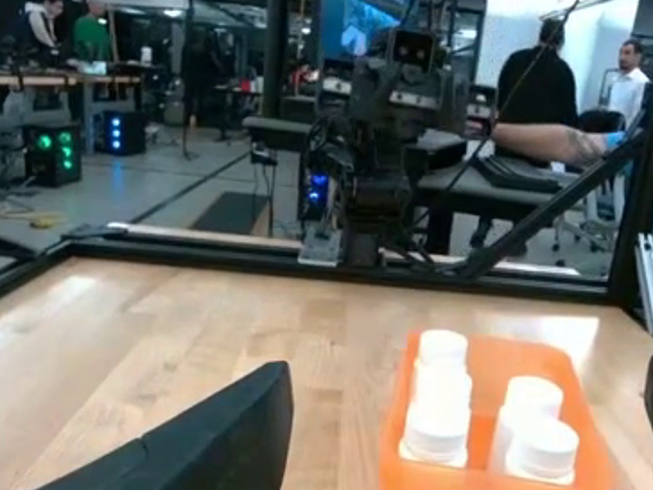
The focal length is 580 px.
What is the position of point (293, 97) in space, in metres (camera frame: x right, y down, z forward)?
(-0.070, -0.338, 1.385)

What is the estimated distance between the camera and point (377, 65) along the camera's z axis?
560 mm

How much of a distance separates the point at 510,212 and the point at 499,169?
151 mm

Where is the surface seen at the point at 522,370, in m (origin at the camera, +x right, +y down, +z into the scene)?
(0.155, 0.099, 0.439)

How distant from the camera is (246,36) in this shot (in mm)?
5040

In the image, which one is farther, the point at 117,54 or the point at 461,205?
the point at 117,54

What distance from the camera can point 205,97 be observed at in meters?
5.180

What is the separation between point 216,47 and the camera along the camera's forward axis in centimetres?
507.7

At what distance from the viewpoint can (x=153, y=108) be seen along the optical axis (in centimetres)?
523.6

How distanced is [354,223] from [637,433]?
1.388 feet

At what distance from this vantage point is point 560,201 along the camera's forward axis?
0.730 meters

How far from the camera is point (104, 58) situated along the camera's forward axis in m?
5.002

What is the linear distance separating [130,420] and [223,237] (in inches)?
19.39

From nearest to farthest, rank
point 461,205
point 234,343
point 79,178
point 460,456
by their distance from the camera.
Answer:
1. point 460,456
2. point 234,343
3. point 461,205
4. point 79,178

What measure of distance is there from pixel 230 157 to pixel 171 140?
2.019 feet

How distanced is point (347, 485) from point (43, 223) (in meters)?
3.542

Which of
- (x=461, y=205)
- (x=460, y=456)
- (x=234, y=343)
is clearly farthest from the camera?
(x=461, y=205)

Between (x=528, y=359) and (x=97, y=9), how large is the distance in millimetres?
5286

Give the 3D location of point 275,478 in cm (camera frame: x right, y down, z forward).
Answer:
(-0.8, 3.9, 9.6)

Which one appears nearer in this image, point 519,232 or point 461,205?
point 519,232

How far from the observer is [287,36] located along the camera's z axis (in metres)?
1.354

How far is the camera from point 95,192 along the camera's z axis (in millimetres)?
4150

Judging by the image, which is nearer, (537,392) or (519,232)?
(537,392)
